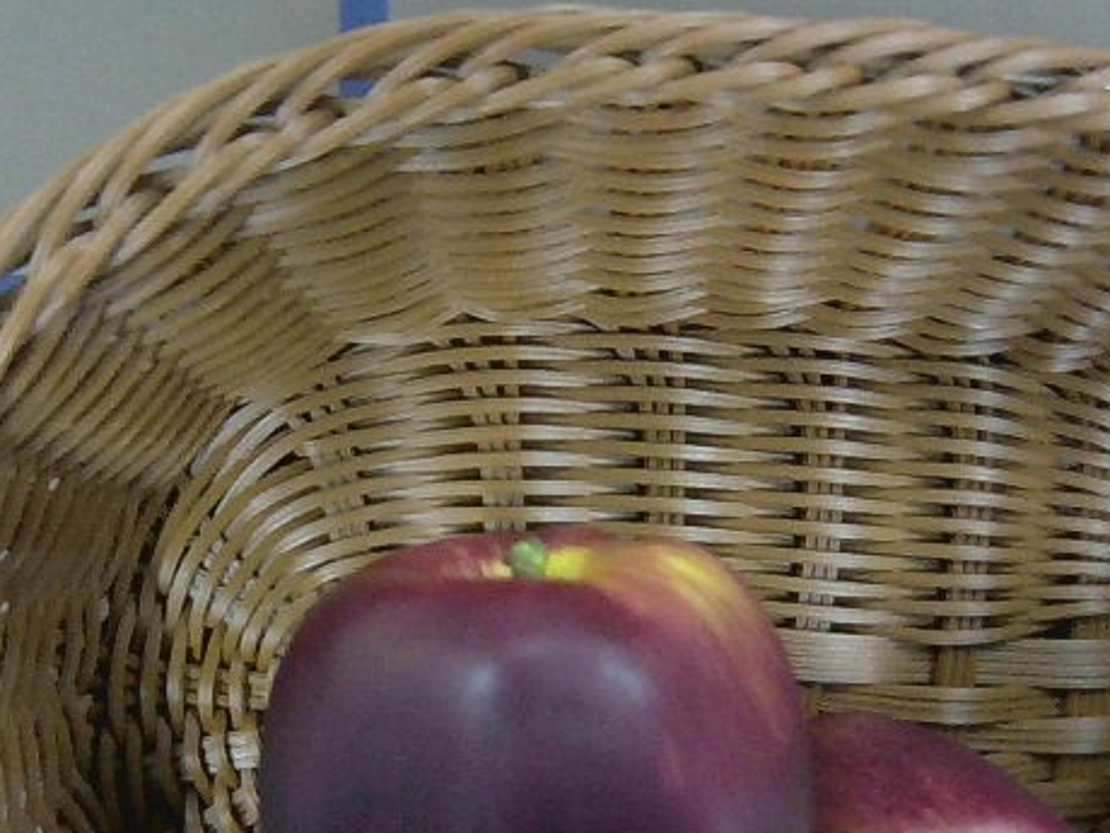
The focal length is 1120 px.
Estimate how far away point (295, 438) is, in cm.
21.6
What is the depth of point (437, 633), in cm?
15.4
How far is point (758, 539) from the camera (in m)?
0.23
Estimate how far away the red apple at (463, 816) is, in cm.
16.6
